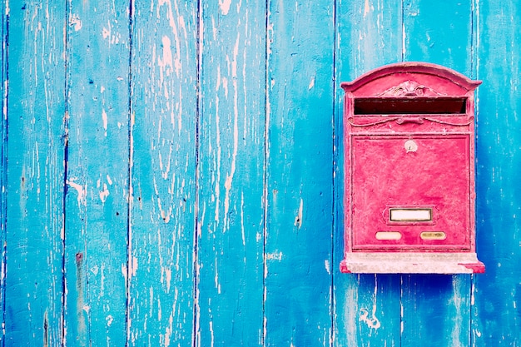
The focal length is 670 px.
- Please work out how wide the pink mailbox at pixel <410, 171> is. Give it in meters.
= 0.25
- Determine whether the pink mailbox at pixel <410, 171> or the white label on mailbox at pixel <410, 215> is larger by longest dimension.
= pink mailbox
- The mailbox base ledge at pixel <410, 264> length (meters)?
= 0.28
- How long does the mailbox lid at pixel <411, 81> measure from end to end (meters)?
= 0.27
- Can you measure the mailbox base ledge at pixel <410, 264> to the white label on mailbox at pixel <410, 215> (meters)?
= 0.10
